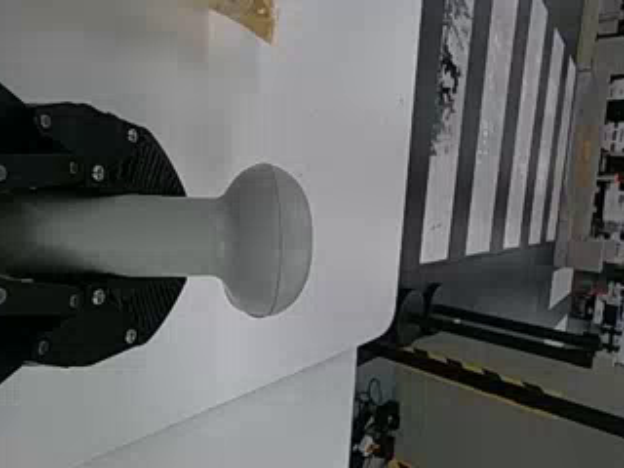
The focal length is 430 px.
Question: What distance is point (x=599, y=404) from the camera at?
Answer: Relative to the camera, point (x=599, y=404) sits at a depth of 1.85 meters.

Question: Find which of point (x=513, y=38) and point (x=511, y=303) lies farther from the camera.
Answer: Of point (x=513, y=38) and point (x=511, y=303), the one farther from the camera is point (x=511, y=303).

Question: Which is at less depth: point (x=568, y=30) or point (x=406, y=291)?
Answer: Between point (x=568, y=30) and point (x=406, y=291), the one closer to the camera is point (x=406, y=291).

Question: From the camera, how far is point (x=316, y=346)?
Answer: Point (x=316, y=346) sits 0.48 meters from the camera.

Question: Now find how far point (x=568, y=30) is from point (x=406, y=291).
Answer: The vector from point (x=406, y=291) to point (x=568, y=30) has a length of 4.22 meters.

